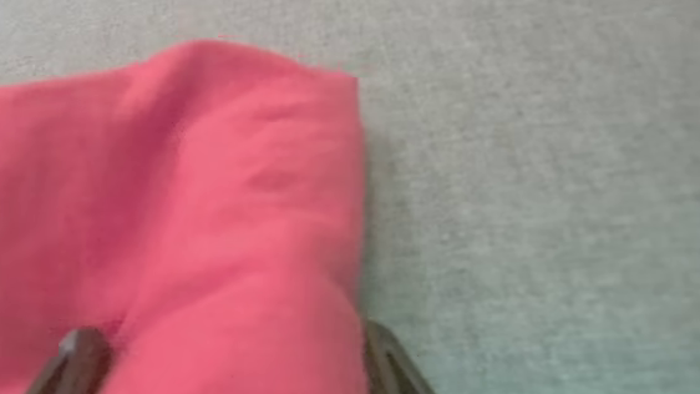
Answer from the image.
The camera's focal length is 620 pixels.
Operator: Depth of the spot at pixel (542, 84) from the viewer? No need to be exact.
Robot: The scene depth at the spot at pixel (542, 84) is 14 centimetres.
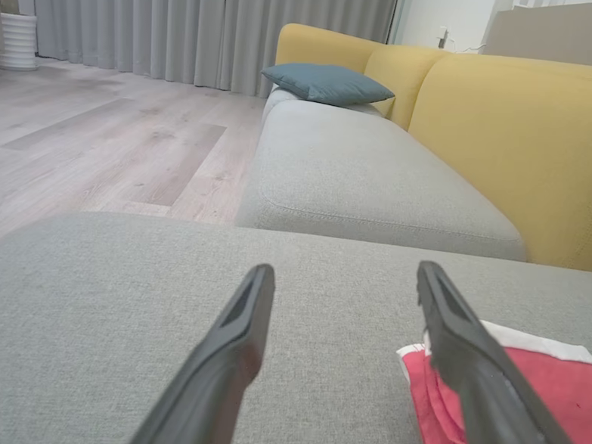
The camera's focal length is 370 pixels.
Operator: Depth of the spot at pixel (100, 23) from the viewer? No need to be exact.
Robot: The scene depth at the spot at pixel (100, 23) is 335 centimetres.
